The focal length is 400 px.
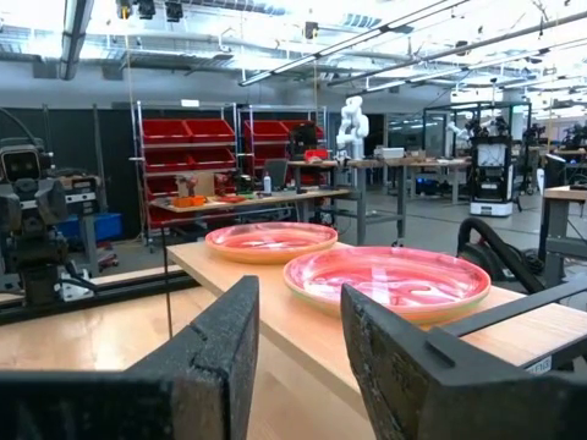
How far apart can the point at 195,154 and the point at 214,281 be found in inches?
160.39

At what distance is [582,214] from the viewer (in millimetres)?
2536

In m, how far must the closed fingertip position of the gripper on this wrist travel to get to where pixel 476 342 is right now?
0.17

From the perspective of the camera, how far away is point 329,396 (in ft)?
1.42

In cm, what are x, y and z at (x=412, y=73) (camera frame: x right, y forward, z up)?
(159.6, 551.3, 198.0)

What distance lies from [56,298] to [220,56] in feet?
15.55

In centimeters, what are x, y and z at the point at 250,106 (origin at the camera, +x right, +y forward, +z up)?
(-54.1, 479.9, 138.1)

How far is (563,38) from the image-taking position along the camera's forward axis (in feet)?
16.59

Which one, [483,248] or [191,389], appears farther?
[483,248]

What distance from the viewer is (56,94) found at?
4405 mm

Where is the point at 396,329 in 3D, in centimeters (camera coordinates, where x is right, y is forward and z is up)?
(1.9, 7.6, -2.1)

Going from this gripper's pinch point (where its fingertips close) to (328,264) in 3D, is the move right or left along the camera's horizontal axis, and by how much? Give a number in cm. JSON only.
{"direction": "right", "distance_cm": 3.0}

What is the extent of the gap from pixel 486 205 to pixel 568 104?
5.381 feet

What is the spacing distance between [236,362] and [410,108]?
6225 millimetres

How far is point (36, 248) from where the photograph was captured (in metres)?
0.61

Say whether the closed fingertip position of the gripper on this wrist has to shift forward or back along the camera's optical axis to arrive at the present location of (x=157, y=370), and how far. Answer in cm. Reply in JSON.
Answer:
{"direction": "back", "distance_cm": 5.4}

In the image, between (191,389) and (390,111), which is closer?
(191,389)

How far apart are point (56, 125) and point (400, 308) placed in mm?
4724

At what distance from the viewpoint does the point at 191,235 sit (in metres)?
3.02

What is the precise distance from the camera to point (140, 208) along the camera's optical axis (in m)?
4.25

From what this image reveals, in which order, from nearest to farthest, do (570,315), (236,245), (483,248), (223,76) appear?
(570,315) → (236,245) → (483,248) → (223,76)

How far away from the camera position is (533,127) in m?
5.44

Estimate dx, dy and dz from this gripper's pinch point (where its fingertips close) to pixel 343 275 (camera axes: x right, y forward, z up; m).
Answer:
(0.041, 0.235, -0.029)

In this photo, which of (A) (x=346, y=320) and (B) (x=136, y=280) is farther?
(B) (x=136, y=280)

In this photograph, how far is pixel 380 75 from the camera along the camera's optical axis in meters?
5.56

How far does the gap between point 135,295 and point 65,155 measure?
160.23 inches

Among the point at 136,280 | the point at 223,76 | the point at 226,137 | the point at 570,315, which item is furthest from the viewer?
the point at 223,76
